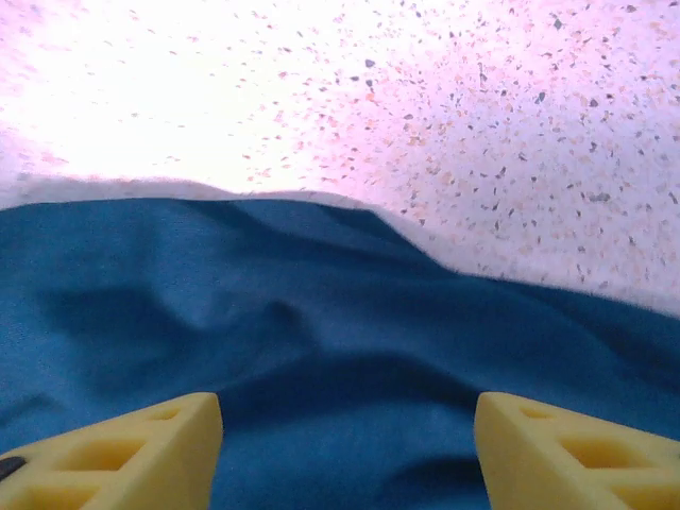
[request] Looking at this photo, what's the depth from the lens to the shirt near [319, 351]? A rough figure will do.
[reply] 15 cm.
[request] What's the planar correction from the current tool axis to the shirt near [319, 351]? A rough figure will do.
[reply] Left by 1 cm / down by 2 cm.
